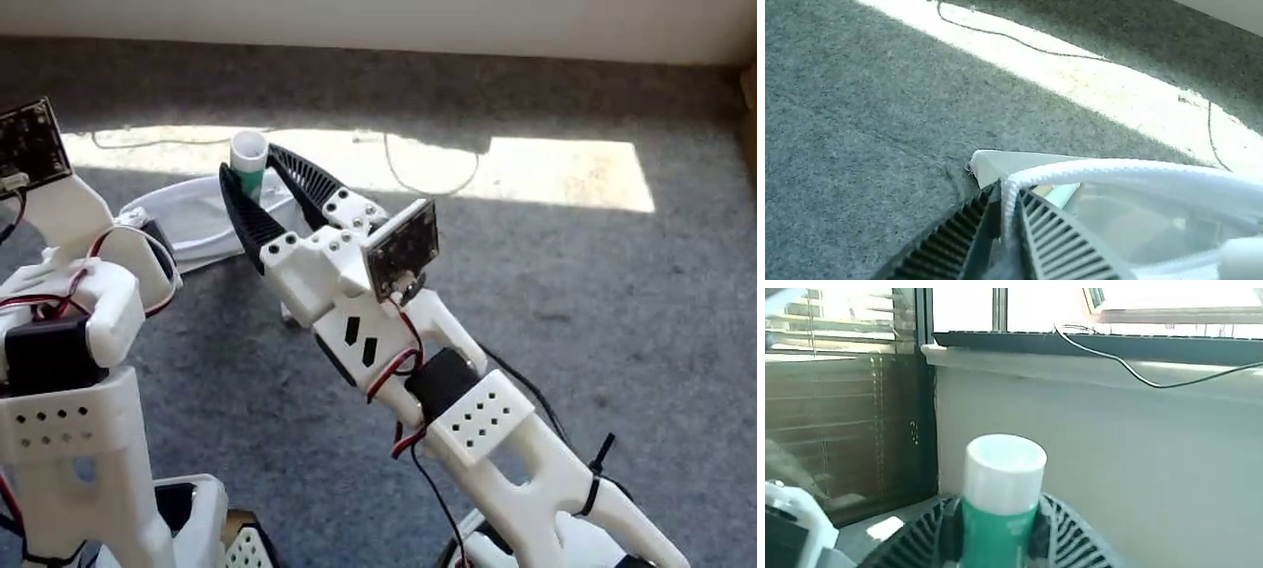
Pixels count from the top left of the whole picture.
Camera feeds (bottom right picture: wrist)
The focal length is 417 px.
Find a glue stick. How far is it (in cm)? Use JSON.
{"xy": [998, 542], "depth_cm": 11.1}
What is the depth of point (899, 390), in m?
0.74
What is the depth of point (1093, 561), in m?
0.10
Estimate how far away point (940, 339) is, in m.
0.65
